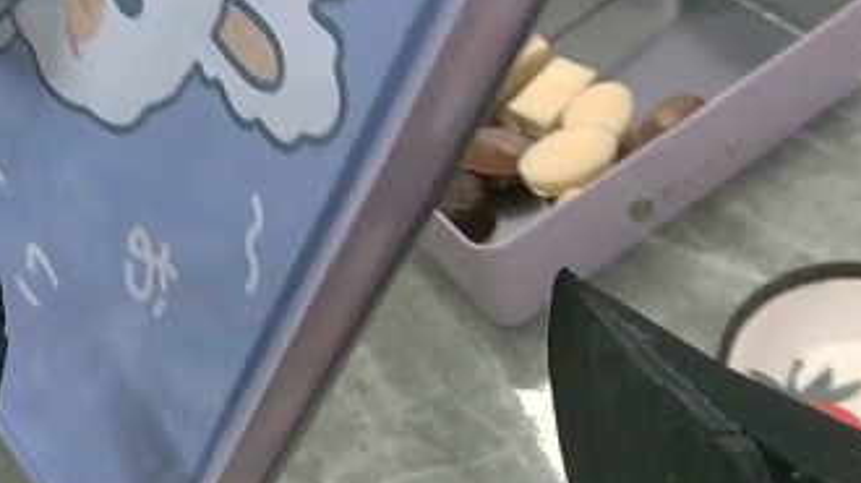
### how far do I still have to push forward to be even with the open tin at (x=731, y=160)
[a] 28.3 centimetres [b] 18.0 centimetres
[b] 18.0 centimetres

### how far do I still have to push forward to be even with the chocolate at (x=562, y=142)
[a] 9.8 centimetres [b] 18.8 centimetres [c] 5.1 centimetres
[b] 18.8 centimetres

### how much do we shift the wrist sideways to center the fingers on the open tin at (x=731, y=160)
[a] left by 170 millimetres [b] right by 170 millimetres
[b] right by 170 millimetres

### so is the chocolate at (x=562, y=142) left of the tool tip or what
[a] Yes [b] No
[b] No

